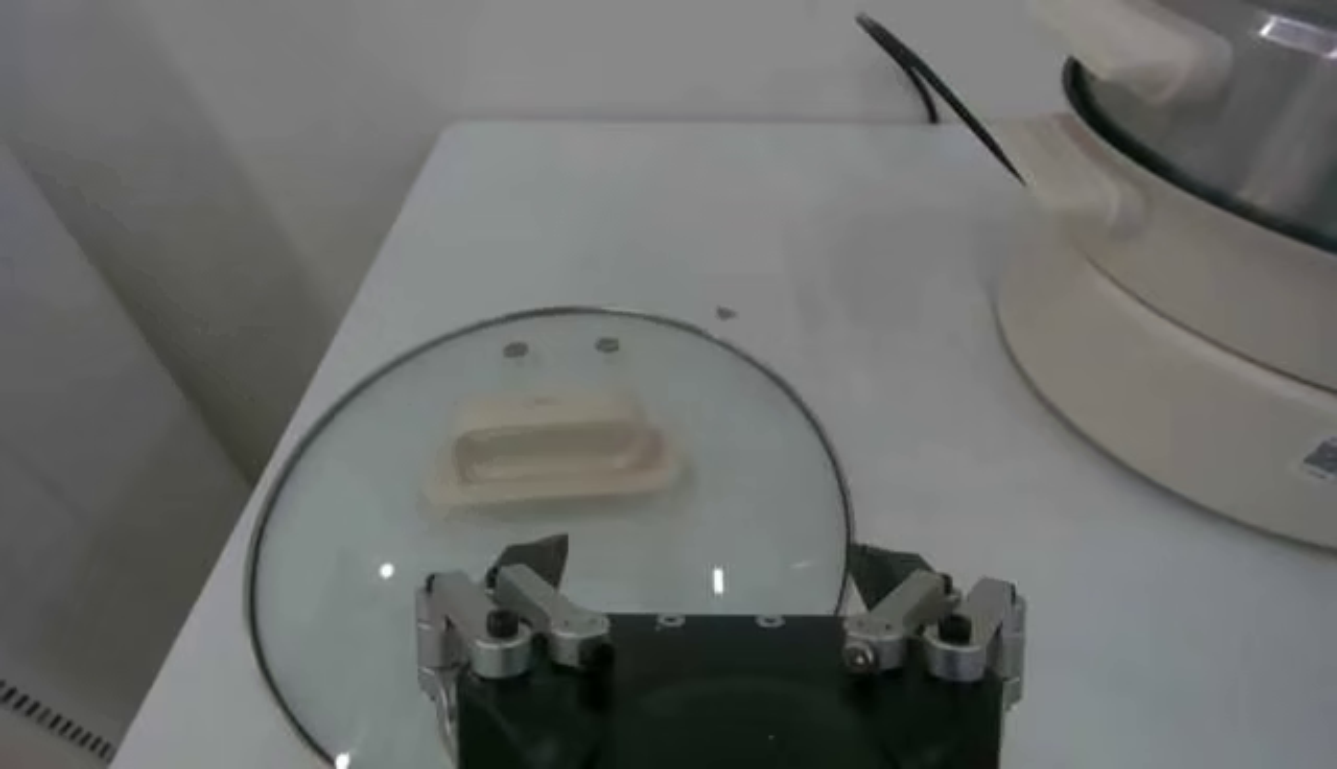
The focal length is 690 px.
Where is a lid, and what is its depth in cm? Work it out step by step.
Pixel: (592, 425)
Edge pixels: (251, 626), (804, 408)
Size in the image = √((804 - 251)² + (626 - 408)²) = 594 px
True size ≈ 28.5 cm
Distance = focal length · true size / size in the image = 690 · 28.5 / 594 = 33.1 cm
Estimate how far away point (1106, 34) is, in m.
0.266
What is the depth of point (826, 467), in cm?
35.6
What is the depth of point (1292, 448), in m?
0.297
